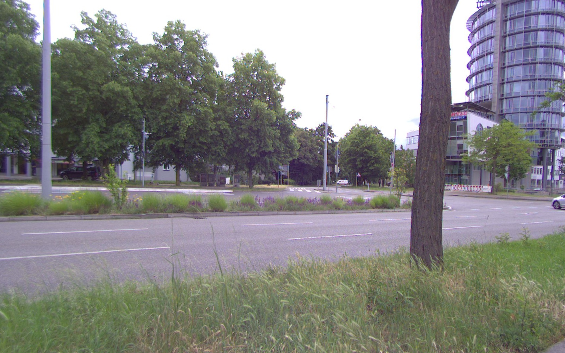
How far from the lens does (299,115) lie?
3463cm

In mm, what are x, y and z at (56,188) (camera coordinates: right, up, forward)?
(-15558, -759, 21798)

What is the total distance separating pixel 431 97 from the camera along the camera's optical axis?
4390 millimetres

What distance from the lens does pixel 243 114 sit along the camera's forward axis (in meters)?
35.3

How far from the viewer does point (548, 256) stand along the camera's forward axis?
609 centimetres

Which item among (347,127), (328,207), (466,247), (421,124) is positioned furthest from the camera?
(347,127)

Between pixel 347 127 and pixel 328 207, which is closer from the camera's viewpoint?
pixel 328 207

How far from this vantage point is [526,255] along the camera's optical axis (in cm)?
604

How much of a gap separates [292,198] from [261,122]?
54.6 ft

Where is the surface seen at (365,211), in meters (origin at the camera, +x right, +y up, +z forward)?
(4.37, -1.79, 16.90)

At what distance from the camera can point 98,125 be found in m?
28.1

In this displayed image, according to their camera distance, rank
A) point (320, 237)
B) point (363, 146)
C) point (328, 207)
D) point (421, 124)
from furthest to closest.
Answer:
1. point (363, 146)
2. point (328, 207)
3. point (320, 237)
4. point (421, 124)

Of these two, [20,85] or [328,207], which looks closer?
[328,207]

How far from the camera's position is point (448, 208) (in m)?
21.2

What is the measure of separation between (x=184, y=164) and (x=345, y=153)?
3956 centimetres

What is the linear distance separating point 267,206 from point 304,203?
2.13m

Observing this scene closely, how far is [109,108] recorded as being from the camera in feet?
95.0

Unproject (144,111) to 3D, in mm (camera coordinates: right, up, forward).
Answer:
(-12563, 5677, 28992)

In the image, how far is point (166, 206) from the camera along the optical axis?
43.2 feet

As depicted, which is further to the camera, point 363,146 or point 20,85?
point 363,146

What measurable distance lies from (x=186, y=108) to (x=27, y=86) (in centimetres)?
1260

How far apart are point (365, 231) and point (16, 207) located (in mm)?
11794

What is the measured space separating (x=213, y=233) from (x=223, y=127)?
24.5 m
